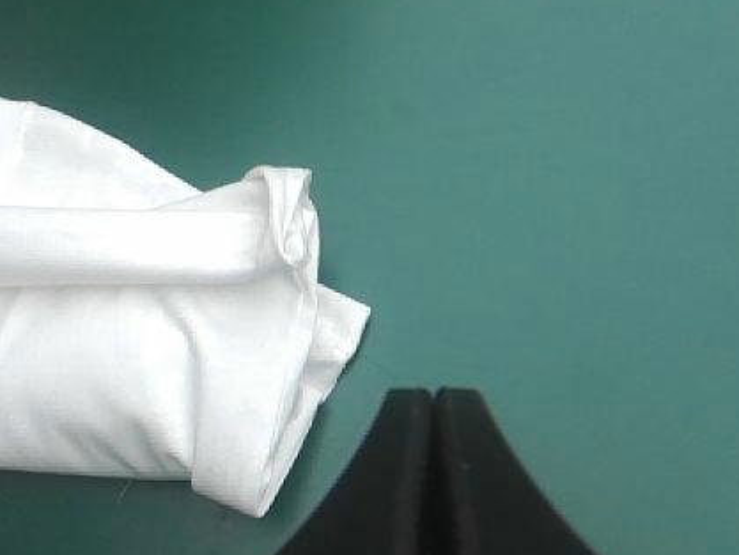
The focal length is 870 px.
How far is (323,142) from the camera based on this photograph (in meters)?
0.43

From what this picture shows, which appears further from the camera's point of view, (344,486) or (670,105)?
(670,105)

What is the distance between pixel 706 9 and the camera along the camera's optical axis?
45.0cm

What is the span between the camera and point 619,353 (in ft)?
1.27

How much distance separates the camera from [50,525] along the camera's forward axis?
0.38m

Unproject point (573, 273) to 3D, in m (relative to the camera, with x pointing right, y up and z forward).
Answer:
(0.095, 0.002, 0.402)

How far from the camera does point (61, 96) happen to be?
1.483ft

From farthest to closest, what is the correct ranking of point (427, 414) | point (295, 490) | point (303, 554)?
point (295, 490) → point (427, 414) → point (303, 554)

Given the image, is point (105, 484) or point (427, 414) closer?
point (427, 414)

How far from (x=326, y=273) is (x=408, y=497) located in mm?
321

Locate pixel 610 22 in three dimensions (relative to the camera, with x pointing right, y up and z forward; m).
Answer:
(0.127, 0.135, 0.451)

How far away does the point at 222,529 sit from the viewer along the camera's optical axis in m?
0.37

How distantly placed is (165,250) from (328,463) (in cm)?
11.4

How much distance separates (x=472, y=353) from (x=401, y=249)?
0.06 metres

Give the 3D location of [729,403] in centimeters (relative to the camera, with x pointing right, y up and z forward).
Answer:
(15.6, -5.5, 37.7)

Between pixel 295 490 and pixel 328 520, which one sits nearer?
pixel 328 520

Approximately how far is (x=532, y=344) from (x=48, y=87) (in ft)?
0.90

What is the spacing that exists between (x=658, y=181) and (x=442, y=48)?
0.13 metres

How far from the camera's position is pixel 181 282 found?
1.236ft

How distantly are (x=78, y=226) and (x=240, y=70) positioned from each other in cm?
11.6

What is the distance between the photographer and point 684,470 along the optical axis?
1.210 ft

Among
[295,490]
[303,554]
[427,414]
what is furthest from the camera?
[295,490]

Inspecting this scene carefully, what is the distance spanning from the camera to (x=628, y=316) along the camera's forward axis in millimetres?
393
